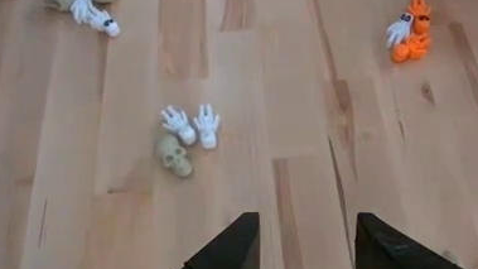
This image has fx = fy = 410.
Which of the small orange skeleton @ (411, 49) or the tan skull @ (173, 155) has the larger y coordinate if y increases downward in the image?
The tan skull.
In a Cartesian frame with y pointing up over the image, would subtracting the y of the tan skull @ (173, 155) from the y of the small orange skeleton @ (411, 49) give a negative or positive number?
Positive.
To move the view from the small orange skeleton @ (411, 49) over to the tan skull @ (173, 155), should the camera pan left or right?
Left.
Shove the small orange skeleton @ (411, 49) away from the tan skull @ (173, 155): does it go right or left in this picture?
Right.
